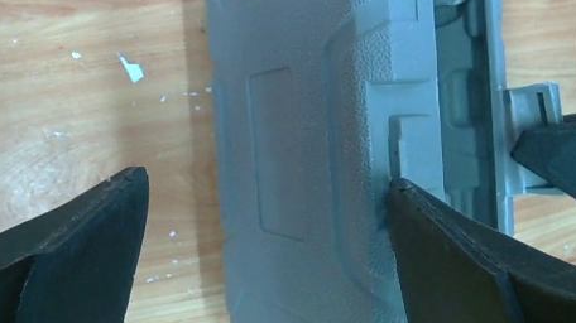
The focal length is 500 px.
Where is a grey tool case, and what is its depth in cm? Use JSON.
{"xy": [354, 8], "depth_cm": 14.8}
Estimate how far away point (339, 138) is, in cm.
15.7
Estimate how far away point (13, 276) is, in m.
0.073
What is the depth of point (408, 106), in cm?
14.9
